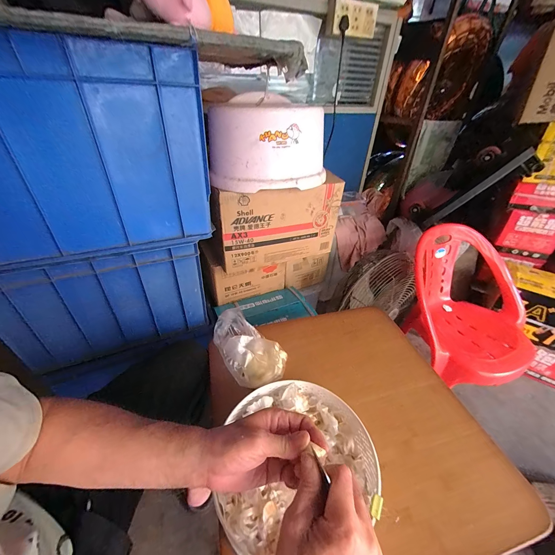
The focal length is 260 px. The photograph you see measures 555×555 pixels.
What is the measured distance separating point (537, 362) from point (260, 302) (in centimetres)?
118.3

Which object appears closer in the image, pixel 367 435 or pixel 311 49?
pixel 367 435

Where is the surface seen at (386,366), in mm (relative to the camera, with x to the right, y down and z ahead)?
(245, 200, 578)

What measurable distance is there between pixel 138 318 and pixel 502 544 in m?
0.85

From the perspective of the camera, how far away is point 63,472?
295 millimetres

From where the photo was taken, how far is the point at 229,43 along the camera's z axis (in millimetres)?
418

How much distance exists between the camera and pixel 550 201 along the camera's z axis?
991 mm

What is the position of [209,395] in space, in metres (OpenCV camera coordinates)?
(-0.154, 0.267, 0.580)

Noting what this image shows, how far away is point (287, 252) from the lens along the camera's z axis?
0.81 meters

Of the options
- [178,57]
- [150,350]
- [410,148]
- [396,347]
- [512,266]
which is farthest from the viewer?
[410,148]

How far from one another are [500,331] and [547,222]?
0.50m

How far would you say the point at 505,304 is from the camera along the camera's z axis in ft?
3.30

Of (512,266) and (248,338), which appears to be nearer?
(248,338)

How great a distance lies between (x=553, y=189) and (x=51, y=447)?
1.54 metres

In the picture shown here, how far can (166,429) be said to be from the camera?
30.6 centimetres

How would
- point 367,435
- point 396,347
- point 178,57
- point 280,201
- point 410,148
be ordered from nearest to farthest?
point 367,435, point 178,57, point 396,347, point 280,201, point 410,148

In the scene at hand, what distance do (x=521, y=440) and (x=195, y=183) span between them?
4.425ft

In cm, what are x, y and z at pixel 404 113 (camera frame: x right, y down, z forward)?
(57.6, -74.2, 116.0)

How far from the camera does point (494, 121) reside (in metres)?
1.20

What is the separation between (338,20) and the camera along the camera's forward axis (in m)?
0.85

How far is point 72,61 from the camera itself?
1.330 ft

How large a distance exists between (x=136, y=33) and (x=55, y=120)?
221 millimetres

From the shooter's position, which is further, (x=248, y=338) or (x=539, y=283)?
(x=539, y=283)
